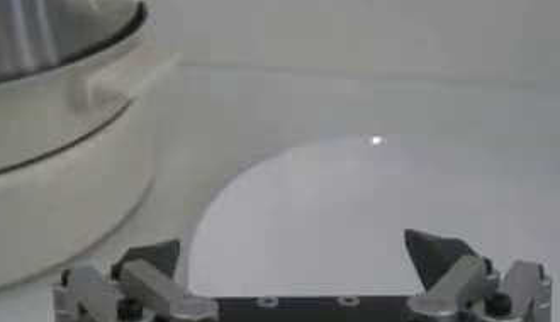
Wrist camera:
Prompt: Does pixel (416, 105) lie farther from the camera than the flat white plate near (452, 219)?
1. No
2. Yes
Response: 2. Yes

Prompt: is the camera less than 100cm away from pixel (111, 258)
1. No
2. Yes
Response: 2. Yes

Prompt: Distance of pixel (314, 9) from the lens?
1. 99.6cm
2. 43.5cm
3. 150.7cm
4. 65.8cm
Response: 4. 65.8cm

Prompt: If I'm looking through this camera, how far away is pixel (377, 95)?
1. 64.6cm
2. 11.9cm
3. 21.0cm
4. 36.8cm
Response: 1. 64.6cm

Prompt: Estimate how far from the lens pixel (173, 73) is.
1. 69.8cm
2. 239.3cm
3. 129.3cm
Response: 1. 69.8cm

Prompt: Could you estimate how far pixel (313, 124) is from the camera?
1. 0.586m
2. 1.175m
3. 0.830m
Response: 1. 0.586m

